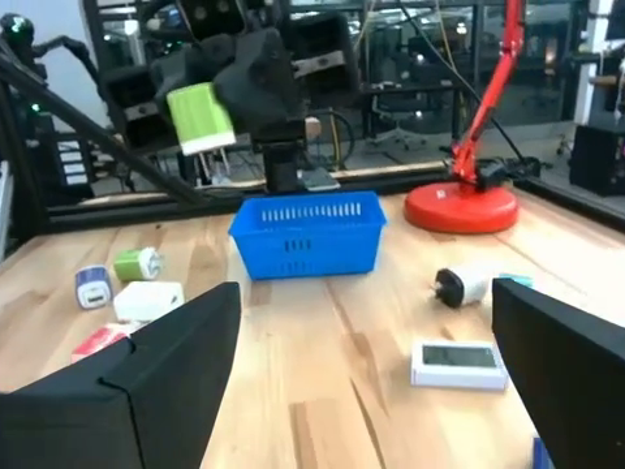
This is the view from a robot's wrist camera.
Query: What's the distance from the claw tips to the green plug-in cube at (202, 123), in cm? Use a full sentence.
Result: The straight-line distance between the gripper tips and the green plug-in cube at (202, 123) is 16.9 cm.
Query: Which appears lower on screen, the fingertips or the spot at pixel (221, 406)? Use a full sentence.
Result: The spot at pixel (221, 406) is lower in the photo.
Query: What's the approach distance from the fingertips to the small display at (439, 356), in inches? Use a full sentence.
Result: The axial distance from the jaws to the small display at (439, 356) is 5.6 in.
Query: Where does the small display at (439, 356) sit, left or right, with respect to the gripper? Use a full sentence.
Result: To grasp the small display at (439, 356), the jaws have to slide right.
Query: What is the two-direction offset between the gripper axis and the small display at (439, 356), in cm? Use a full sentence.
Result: The alignment correction needed for the small display at (439, 356) in gripper coordinates is 6.0 cm to the right and 12.5 cm down.
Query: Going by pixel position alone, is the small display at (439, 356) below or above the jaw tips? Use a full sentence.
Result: In the 2D image, the small display at (439, 356) is below the jaw tips.
